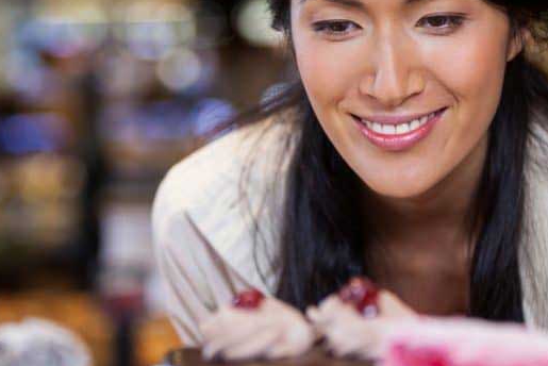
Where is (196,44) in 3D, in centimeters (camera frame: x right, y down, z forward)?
(-67, -120, 1200)

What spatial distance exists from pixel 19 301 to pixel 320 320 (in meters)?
4.80

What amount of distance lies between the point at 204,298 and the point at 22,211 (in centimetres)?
602

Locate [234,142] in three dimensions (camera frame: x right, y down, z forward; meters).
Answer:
(-0.06, -0.06, 2.16)

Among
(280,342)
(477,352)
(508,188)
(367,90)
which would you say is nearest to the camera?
(477,352)

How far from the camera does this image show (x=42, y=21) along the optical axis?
16273mm

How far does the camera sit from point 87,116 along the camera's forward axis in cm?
747

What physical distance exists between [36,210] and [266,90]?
5.84 meters

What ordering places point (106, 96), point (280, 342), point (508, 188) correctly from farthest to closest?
point (106, 96) → point (508, 188) → point (280, 342)

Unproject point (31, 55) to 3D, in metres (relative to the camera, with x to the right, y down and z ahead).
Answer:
(-2.51, -1.32, 14.47)

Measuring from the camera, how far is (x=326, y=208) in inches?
78.7

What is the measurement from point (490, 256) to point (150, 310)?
4626 millimetres

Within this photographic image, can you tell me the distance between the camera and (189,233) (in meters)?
2.02

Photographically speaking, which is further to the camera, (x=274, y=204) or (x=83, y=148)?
(x=83, y=148)

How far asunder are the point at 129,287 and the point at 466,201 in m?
3.26

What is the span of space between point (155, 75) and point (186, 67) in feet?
11.3

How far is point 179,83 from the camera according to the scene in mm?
12860

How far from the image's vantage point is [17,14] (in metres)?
15.2

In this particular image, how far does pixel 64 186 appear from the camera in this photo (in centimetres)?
822

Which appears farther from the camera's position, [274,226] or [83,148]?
[83,148]

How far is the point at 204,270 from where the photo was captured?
6.65 feet

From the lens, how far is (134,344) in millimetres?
5059
